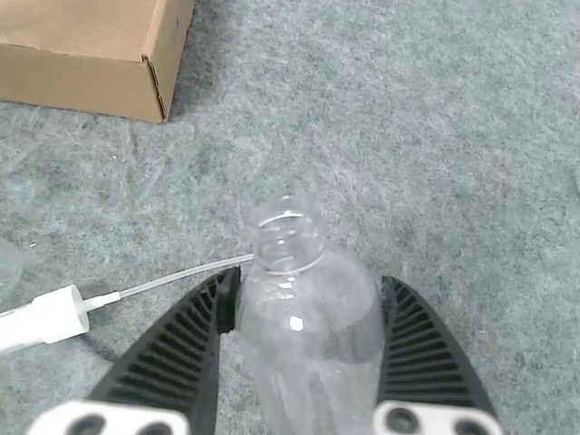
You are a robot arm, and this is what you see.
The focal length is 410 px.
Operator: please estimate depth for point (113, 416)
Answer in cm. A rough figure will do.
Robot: 7 cm.
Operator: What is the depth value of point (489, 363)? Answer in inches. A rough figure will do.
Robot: 9 in.
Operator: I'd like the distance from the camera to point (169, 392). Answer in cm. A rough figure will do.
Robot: 8 cm.
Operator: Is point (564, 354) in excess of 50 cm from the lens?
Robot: No.
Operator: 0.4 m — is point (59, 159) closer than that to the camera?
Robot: Yes.
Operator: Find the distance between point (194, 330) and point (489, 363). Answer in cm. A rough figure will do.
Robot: 18 cm.
